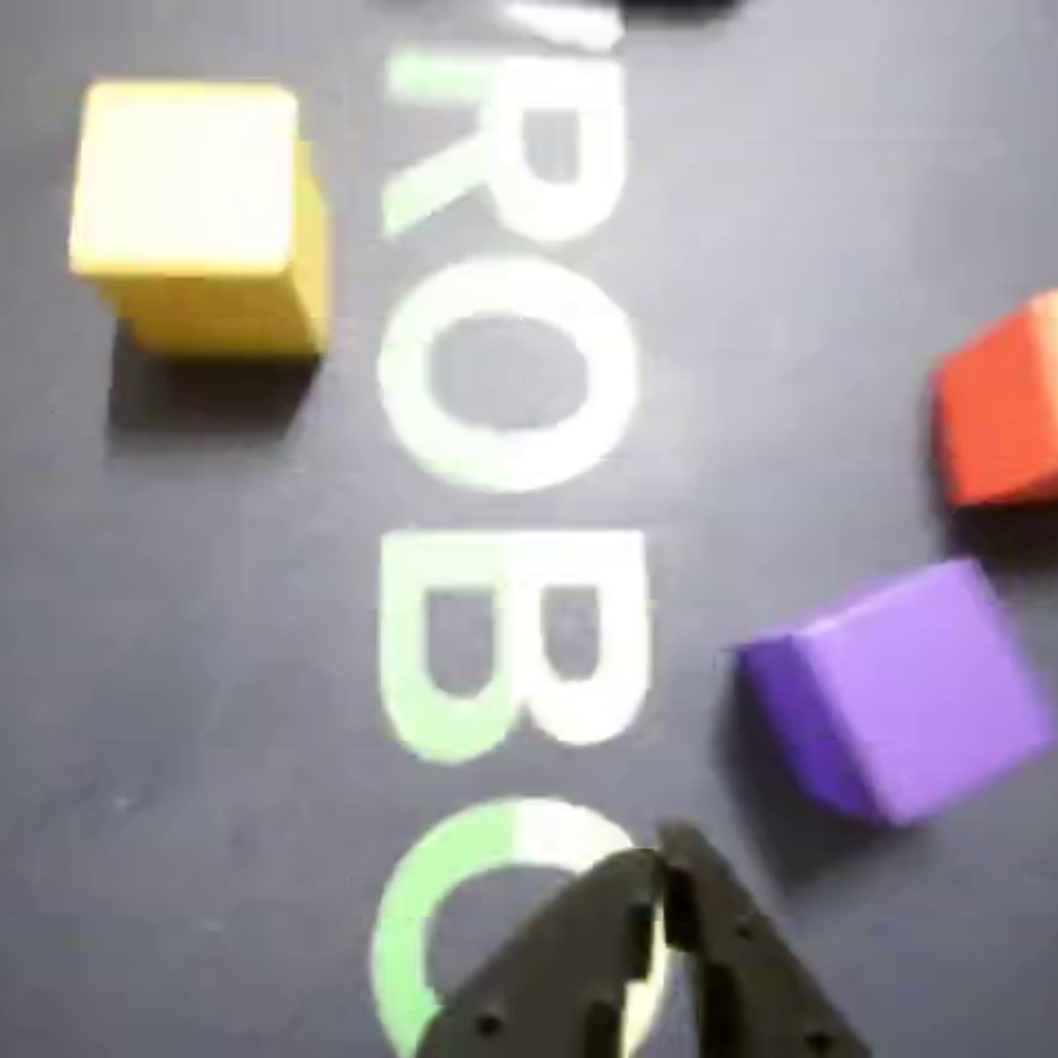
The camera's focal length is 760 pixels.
Does the purple block at 907,686 fit in 1.9 centimetres of space side to side?
Nope

Using depth, how far is the purple block at 907,686 from the yellow block at 192,214 (centimeters)? Just the number.
10.1

distance camera the yellow block at 192,214
(in centimeters) Just the number.
8.6

What is the depth value of the purple block at 907,686 (centimeters)? Just the number.
9.6

